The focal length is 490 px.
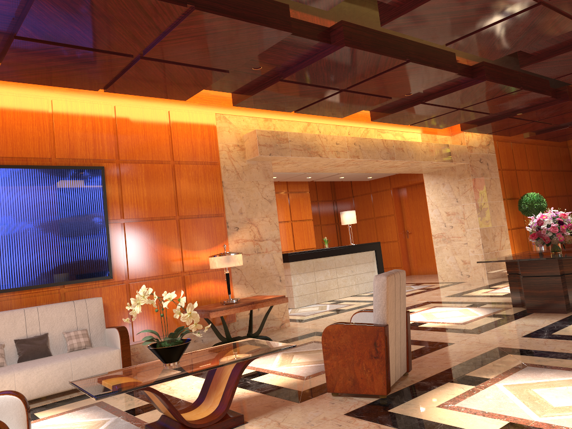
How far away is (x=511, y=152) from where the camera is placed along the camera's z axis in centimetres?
1380

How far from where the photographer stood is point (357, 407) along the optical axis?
12.4 ft

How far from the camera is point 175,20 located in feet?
14.0

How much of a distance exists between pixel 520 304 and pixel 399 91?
360 cm

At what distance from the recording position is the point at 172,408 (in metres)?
3.42

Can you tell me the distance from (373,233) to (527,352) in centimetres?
1090

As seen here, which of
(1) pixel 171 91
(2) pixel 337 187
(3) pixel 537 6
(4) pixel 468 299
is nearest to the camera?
(3) pixel 537 6

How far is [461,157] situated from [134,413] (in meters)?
9.39

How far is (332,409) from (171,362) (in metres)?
1.28

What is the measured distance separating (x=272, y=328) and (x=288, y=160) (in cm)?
278

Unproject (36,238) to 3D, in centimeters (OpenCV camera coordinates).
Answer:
(-292, 51, 580)

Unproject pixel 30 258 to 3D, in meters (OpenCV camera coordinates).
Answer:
(-2.96, 0.74, 5.73)

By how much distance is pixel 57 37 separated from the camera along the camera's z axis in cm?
426

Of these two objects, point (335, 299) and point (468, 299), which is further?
point (335, 299)

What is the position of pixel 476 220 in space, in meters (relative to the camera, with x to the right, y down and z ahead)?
(4.45, 0.60, 11.55)

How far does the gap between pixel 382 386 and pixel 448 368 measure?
3.24 ft

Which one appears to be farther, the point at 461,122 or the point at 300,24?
the point at 461,122

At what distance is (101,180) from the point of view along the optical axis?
6391 mm

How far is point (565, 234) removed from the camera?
22.7 feet

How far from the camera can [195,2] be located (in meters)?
4.07

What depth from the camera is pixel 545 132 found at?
1196 cm

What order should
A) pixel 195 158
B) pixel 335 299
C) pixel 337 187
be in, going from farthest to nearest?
pixel 337 187
pixel 335 299
pixel 195 158
